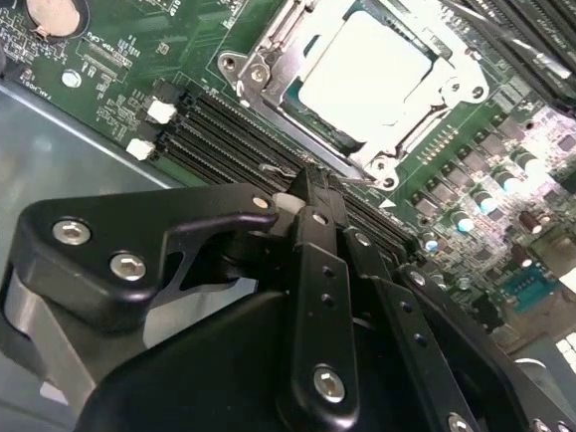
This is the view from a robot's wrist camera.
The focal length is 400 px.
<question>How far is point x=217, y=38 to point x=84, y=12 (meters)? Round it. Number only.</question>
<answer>0.05</answer>
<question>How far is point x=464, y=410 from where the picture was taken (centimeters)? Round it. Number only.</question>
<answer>7</answer>
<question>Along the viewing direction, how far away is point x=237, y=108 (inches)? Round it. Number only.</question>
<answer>7</answer>
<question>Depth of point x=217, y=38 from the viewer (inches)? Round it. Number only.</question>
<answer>6</answer>
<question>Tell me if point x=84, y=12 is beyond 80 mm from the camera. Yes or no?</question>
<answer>Yes</answer>
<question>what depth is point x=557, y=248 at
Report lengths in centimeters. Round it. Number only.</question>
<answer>20</answer>
